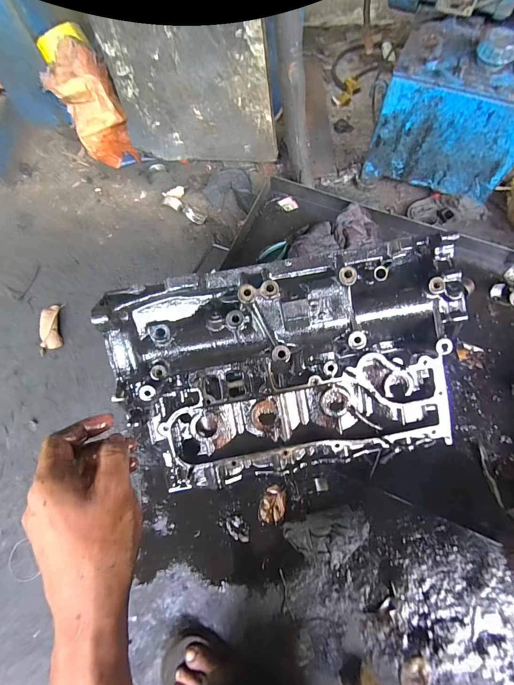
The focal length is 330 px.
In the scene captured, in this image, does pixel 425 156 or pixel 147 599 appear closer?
pixel 147 599

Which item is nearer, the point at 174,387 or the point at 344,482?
the point at 174,387

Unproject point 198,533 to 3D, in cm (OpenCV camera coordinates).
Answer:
(-12.0, 39.5, 68.3)

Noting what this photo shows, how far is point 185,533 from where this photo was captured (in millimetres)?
684

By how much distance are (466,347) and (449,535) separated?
42.1 cm

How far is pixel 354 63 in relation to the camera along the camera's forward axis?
48.65 inches

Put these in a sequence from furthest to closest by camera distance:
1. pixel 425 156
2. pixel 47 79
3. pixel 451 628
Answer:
pixel 47 79
pixel 425 156
pixel 451 628

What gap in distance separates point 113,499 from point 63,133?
4.406 ft

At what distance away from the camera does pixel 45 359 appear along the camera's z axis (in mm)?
820

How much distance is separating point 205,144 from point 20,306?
27.31 inches

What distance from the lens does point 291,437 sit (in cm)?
53.0

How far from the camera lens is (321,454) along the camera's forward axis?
21.40 inches

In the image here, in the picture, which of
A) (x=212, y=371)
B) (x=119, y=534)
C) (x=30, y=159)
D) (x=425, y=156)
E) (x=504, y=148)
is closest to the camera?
(x=119, y=534)

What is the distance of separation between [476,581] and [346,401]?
0.482m

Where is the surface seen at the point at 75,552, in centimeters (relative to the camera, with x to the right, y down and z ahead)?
(-10.7, 12.4, 19.4)

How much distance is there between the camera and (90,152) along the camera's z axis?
107.5 cm

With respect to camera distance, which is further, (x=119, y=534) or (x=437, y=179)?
(x=437, y=179)

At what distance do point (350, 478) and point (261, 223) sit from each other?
0.710 meters

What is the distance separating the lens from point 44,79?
98.2cm

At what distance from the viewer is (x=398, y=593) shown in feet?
2.086

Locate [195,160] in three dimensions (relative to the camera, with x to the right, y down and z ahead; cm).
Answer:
(-19.5, -57.7, 104.7)

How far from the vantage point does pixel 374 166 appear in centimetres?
96.7

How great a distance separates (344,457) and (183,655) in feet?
1.519
